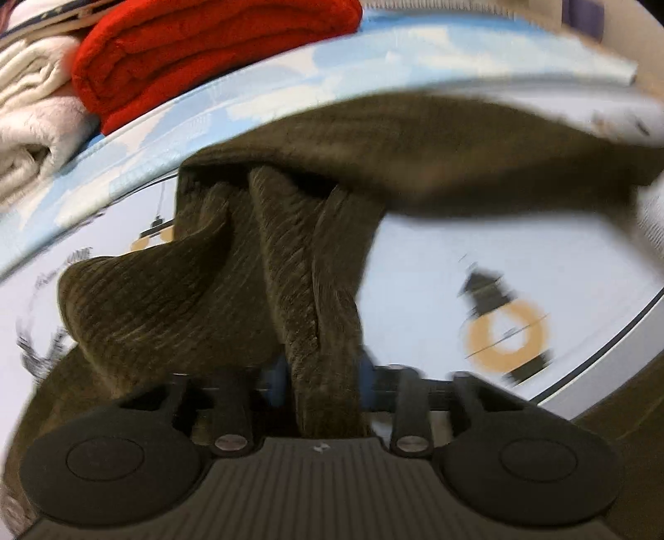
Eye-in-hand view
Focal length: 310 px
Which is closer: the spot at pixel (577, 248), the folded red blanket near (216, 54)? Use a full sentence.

When the spot at pixel (577, 248) and the folded red blanket near (216, 54) are compared by distance to the camera, the closer is the spot at pixel (577, 248).

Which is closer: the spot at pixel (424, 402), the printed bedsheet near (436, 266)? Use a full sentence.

When the spot at pixel (424, 402) and the printed bedsheet near (436, 266) are compared by distance to the camera, the closer is the spot at pixel (424, 402).

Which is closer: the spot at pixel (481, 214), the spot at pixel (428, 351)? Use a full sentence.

When the spot at pixel (481, 214) and the spot at pixel (428, 351) are compared by distance to the camera, the closer is the spot at pixel (428, 351).

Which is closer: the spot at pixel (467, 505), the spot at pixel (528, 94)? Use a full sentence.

When the spot at pixel (467, 505) and the spot at pixel (528, 94) are compared by distance to the camera, the closer is the spot at pixel (467, 505).

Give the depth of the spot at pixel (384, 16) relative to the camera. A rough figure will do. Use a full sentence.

The scene depth at the spot at pixel (384, 16) is 57 centimeters.

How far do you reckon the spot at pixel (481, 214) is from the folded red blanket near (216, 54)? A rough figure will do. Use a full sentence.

The vector from the spot at pixel (481, 214) to the folded red blanket near (216, 54) has a length of 55 centimeters.

